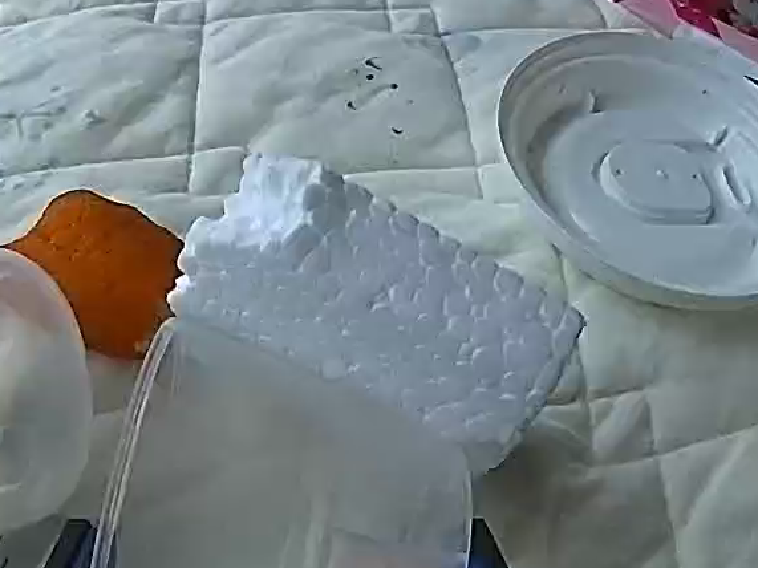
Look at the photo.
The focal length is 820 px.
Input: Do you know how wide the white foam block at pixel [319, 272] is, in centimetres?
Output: ~3 centimetres.
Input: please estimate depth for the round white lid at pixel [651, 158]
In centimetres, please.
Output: ~21 centimetres.
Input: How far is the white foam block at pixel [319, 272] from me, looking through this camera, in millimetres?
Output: ~122 millimetres.
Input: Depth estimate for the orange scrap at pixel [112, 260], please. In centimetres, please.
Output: ~18 centimetres.
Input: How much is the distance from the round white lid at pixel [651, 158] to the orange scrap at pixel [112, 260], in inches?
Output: ~6 inches.
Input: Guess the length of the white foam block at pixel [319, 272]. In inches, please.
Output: ~2 inches.
